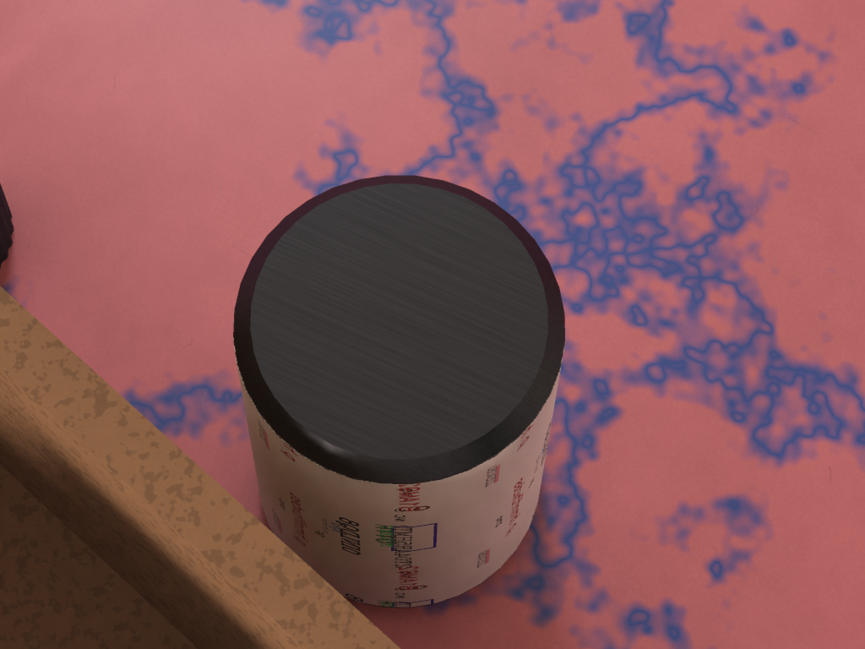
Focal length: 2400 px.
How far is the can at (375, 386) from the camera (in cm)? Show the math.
Real size ≈ 7.2 cm
Endpoints: (237, 363), (551, 417)
Size in pixels = √((551 - 237)² + (417 - 363)²) = 319 px
Distance from the camera = focal length × real size / size in pixels = 2400 × 7.2 / 319 = 54.2 cm
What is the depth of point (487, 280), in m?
0.54
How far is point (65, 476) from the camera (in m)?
0.56
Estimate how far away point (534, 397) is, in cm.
52.7
